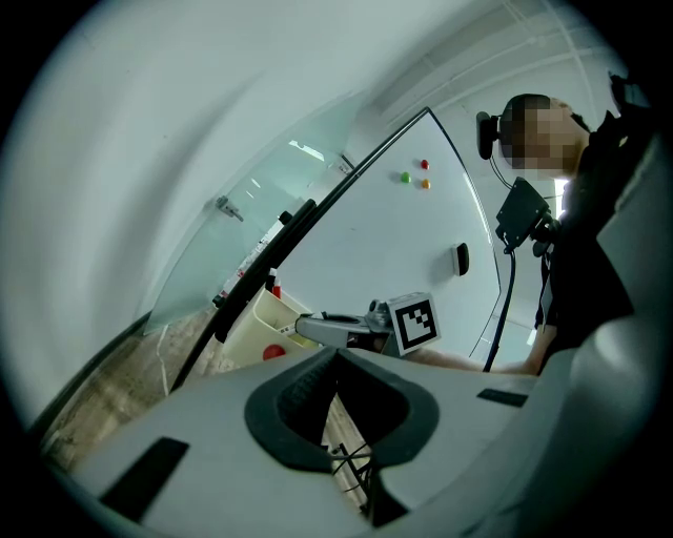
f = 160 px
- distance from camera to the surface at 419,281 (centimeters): 42.6
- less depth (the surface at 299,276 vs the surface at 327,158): surface at 299,276
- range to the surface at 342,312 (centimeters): 34.7
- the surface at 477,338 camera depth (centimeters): 72.9
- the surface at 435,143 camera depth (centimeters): 39.2
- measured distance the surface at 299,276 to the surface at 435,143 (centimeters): 59.2
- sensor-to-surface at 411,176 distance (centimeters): 36.8
